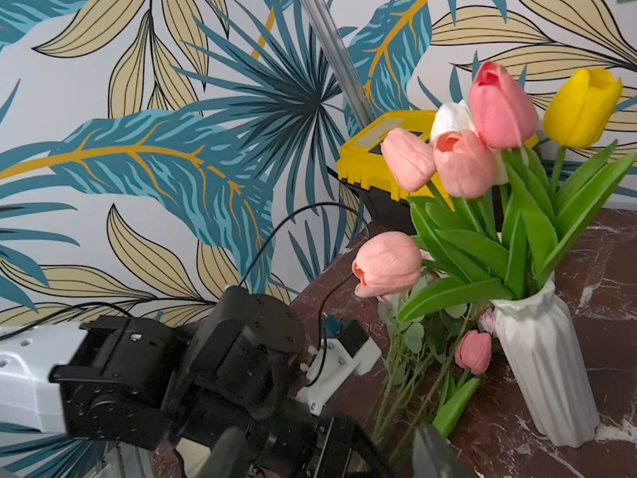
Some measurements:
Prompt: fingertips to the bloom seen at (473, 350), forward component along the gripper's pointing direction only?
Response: 10.7 inches

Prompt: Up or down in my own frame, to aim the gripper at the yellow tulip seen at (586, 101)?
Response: up

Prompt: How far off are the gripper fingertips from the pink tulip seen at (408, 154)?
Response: 8.1 inches

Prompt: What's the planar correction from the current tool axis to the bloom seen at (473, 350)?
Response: 6.3 inches right, 8.9 inches down

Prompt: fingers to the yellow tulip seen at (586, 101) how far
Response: 9.1 inches

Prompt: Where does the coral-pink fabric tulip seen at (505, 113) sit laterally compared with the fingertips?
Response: 3.8 inches right

